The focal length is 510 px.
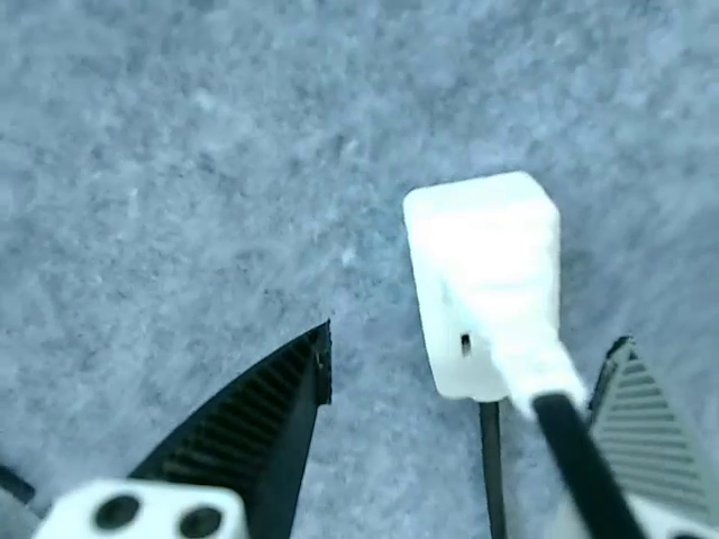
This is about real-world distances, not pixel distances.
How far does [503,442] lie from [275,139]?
0.110 m

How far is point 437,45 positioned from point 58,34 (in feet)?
0.245

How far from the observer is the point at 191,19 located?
9.9 cm

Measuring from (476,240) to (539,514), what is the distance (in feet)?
0.386

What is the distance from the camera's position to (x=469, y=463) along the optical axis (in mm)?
157

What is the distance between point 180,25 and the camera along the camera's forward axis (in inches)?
3.91

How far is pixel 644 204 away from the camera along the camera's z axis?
11.7 centimetres

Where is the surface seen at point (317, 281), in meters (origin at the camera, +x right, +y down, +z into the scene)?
(-0.010, 0.003, 0.126)

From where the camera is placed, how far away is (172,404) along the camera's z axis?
14.4 centimetres

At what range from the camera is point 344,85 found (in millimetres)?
104

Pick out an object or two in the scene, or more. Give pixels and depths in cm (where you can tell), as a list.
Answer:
- socket [483, 271]: 9.5 cm
- thin black cord [491, 460]

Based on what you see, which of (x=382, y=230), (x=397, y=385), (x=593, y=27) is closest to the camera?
(x=593, y=27)

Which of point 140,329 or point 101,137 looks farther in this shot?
point 140,329

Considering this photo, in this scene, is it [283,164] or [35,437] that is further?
[35,437]

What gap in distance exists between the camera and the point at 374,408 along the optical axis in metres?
0.146

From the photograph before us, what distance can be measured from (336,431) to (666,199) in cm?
10.6

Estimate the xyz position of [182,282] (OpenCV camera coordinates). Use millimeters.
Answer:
(-44, 3, 126)

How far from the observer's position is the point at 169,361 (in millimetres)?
137
